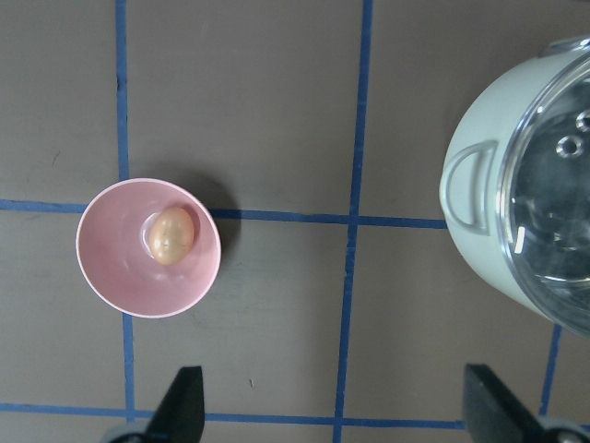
If I put my fingers on the left side of the lid, from the camera's view, are they between the lid and the egg seen at (172,228)? Format: JSON Answer: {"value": "yes"}
From the camera's view, is it untrue that the lid is not to the left of the egg seen at (172,228)? Format: JSON Answer: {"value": "no"}
